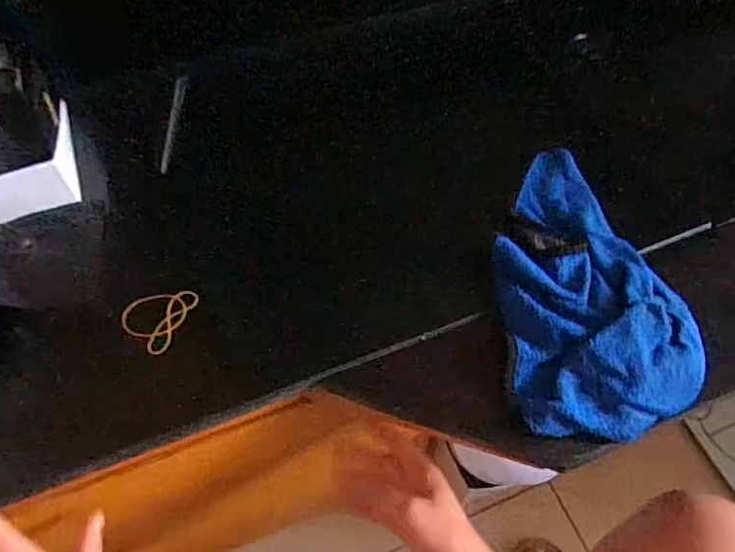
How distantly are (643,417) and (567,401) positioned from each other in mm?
53

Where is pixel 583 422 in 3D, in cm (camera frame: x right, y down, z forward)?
(15.3, 10.3, 39.5)

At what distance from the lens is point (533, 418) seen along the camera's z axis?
402mm

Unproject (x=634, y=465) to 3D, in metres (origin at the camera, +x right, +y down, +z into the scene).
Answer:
(0.445, 0.316, 0.932)

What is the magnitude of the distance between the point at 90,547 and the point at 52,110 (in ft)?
1.19

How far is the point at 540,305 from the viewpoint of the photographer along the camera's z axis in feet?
1.46

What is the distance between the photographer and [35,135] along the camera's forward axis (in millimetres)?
492

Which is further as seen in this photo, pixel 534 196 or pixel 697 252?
pixel 697 252

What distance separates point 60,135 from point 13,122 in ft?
0.12

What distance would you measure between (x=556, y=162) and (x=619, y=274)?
0.14m

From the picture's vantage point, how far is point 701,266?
3.357 feet

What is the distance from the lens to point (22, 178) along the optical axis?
19.66 inches

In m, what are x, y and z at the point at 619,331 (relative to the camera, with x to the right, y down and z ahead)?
(0.189, 0.042, 0.420)

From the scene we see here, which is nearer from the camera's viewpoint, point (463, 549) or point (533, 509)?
point (463, 549)

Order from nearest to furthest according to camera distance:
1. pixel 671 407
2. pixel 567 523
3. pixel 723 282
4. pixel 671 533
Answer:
pixel 671 407
pixel 671 533
pixel 567 523
pixel 723 282

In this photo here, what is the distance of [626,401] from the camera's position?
0.40 meters

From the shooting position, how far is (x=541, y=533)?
899 millimetres

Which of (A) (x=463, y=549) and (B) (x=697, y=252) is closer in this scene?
(A) (x=463, y=549)

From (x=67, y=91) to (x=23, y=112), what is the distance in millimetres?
42

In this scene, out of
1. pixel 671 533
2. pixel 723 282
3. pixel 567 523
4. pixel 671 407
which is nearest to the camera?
pixel 671 407

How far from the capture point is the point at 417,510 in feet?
1.45

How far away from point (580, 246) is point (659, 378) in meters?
0.13

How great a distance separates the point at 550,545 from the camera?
86.2 centimetres
